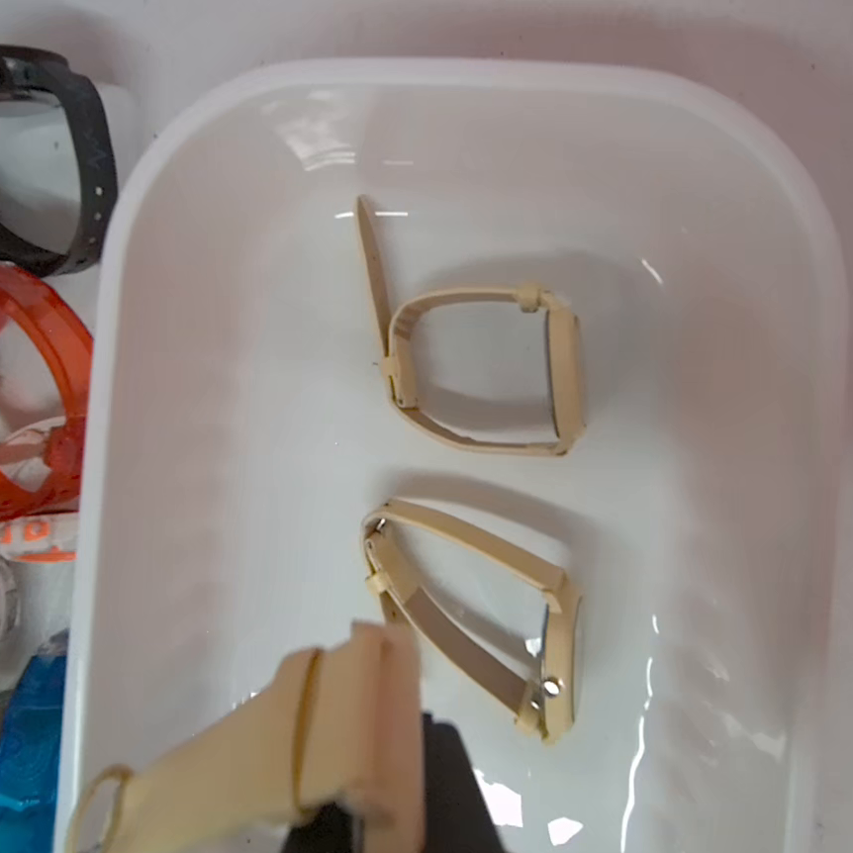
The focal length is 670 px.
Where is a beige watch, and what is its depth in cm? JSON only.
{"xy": [399, 320], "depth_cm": 20.2}
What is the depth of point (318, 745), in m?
0.077
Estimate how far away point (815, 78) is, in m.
0.200
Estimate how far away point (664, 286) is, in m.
0.199
